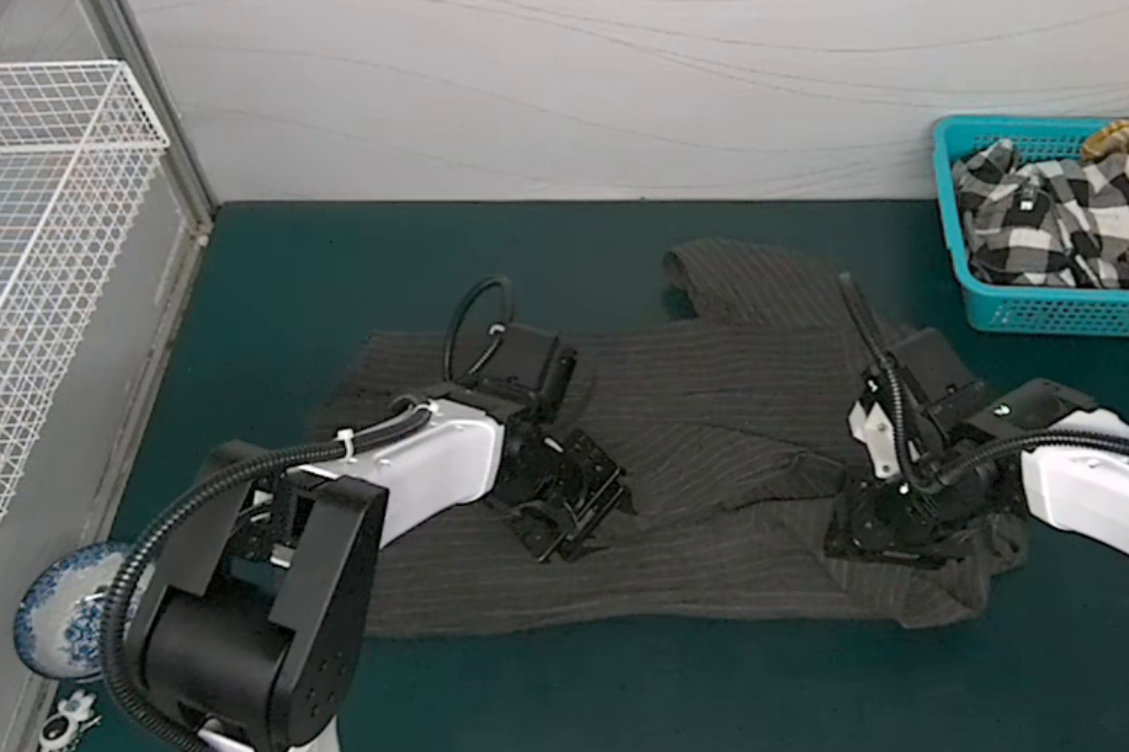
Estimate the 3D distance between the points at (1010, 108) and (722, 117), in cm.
32.4
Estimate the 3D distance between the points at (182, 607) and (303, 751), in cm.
8.9
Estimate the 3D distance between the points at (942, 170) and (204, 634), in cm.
87.3
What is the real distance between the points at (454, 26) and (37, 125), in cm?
41.0
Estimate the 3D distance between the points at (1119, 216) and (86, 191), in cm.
94.6
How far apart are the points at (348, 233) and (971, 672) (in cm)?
81.2
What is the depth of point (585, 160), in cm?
122.9
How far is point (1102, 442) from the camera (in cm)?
59.7
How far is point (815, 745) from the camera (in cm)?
86.4
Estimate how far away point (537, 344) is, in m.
0.815
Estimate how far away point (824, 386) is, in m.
1.064
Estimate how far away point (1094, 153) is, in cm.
117.1
